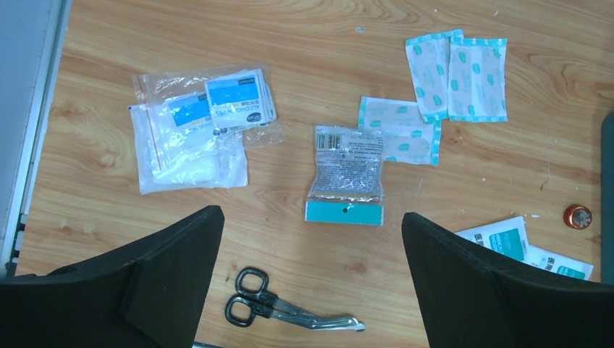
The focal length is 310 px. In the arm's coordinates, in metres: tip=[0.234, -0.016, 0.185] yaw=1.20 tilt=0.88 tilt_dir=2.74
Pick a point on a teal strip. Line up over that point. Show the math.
Teal strip: at (323, 212)
Spot straight below the gripper: (306, 196)
Offset right in the picture ≈ 0.017 m
Offset up in the picture ≈ -0.015 m
Picture right, in the arm's axes = (cos(yaw), sin(yaw)) = (cos(1.20), sin(1.20)) = (0.362, 0.932)
Picture up, in the arm's axes = (-sin(yaw), cos(yaw)) = (-0.932, 0.362)
Move = offset right * picture right + offset up * picture up = 0.017 * (0.362, 0.932) + (-0.015) * (-0.932, 0.362) = (0.020, 0.010) m
Goal = tip + move = (0.234, -0.016) + (0.020, 0.010) = (0.254, -0.006) m
Distance to move = sqrt(0.020^2 + 0.010^2) = 0.022 m
Lined up before moving (within 0.02 m)? 0.022 >= 0.02, so no
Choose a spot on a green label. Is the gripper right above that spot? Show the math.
Green label: at (506, 244)
Spot straight below the gripper: (306, 196)
Offset right in the picture ≈ 0.213 m
Offset up in the picture ≈ -0.047 m
Picture right, in the arm's axes = (cos(yaw), sin(yaw)) = (cos(1.20), sin(1.20)) = (0.362, 0.932)
Picture up, in the arm's axes = (-sin(yaw), cos(yaw)) = (-0.932, 0.362)
Move = offset right * picture right + offset up * picture up = 0.213 * (0.362, 0.932) + (-0.047) * (-0.932, 0.362) = (0.121, 0.182) m
Goal = tip + move = (0.234, -0.016) + (0.121, 0.182) = (0.355, 0.166) m
Distance to move = sqrt(0.121^2 + 0.182^2) = 0.219 m
Lined up (within 0.02 m)? 0.219 >= 0.02, so no
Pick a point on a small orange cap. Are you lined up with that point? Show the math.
Small orange cap: at (576, 215)
Spot straight below the gripper: (306, 196)
Offset right in the picture ≈ 0.288 m
Offset up in the picture ≈ -0.015 m
Picture right, in the arm's axes = (cos(yaw), sin(yaw)) = (cos(1.20), sin(1.20)) = (0.362, 0.932)
Picture up, in the arm's axes = (-sin(yaw), cos(yaw)) = (-0.932, 0.362)
Move = offset right * picture right + offset up * picture up = 0.288 * (0.362, 0.932) + (-0.015) * (-0.932, 0.362) = (0.118, 0.263) m
Goal = tip + move = (0.234, -0.016) + (0.118, 0.263) = (0.352, 0.247) m
Distance to move = sqrt(0.118^2 + 0.263^2) = 0.288 m
Lined up (within 0.02 m)? 0.288 >= 0.02, so no
